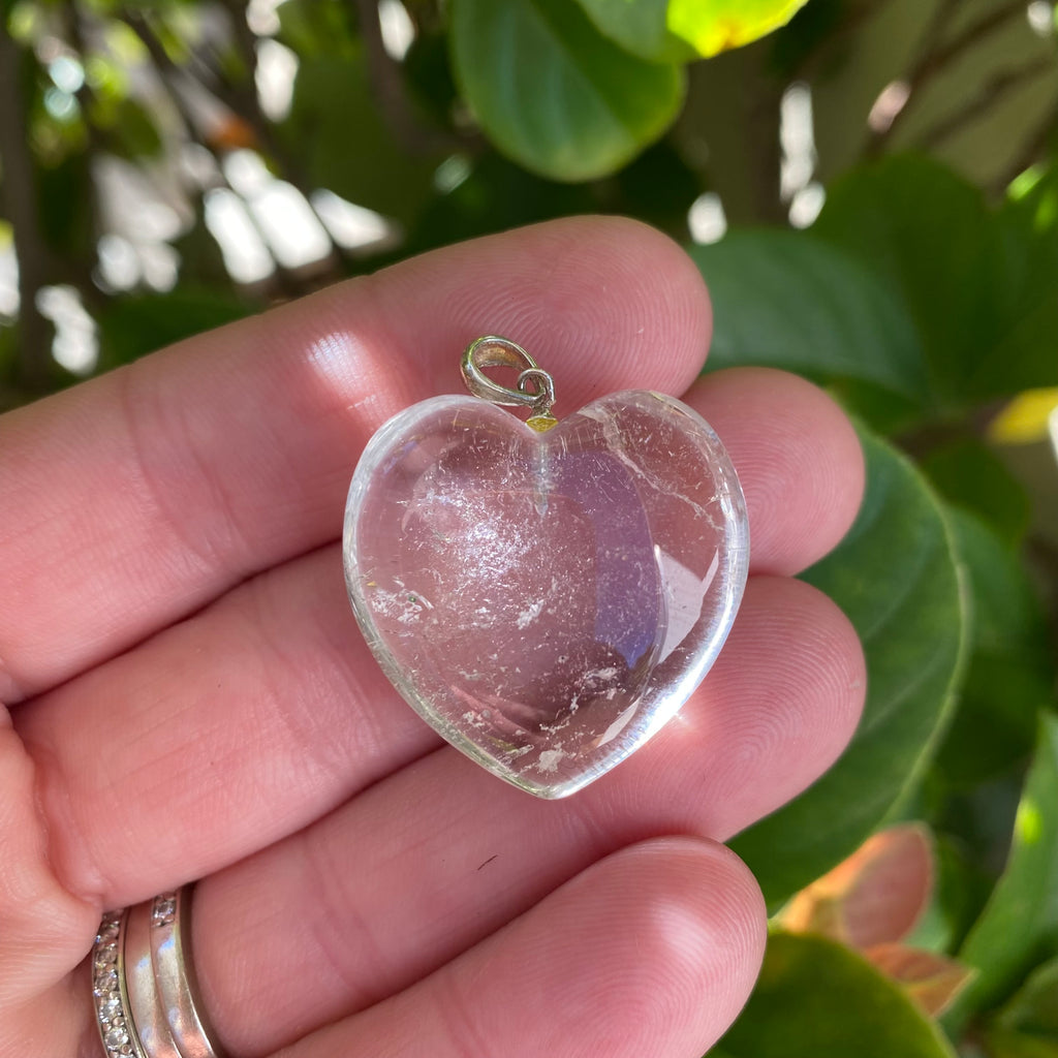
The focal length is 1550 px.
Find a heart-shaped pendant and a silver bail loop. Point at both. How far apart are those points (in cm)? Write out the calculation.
Heart-shaped pendant: at (543, 568), depth ≈ 12.4 cm
Silver bail loop: at (516, 360), depth ≈ 12.9 cm
Offset in the image plane ≈ 1.7 cm
Depth offset = 12.9 - 12.4 = 0.5 cm
Straight-line distance = √(offset in the image plane² + depth offset²) = √(1.7² + 0.5²) = 1.8 cm
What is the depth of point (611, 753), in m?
0.124
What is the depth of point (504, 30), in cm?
13.6
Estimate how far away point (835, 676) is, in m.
0.124
